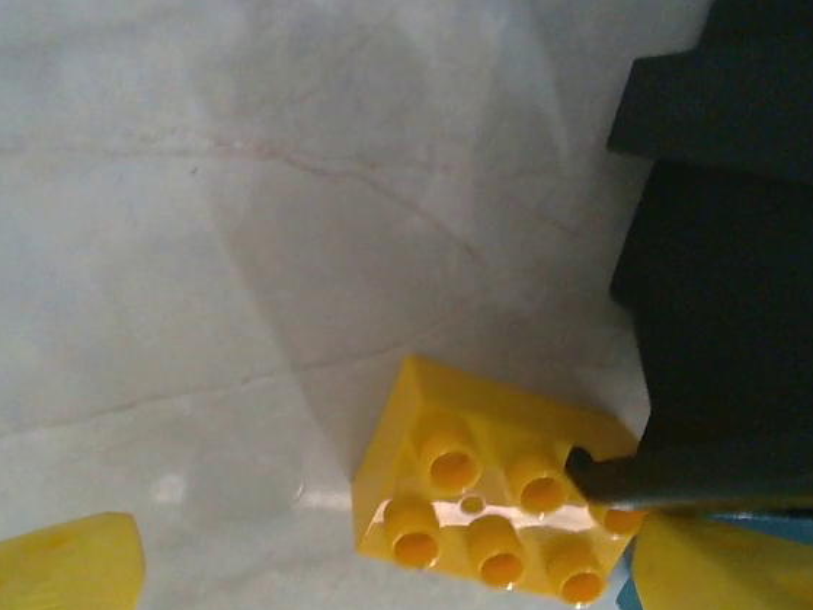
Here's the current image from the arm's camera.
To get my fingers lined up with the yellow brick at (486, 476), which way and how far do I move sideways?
right by 1.7 cm

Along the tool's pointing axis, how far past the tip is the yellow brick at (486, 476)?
approximately 0.8 cm

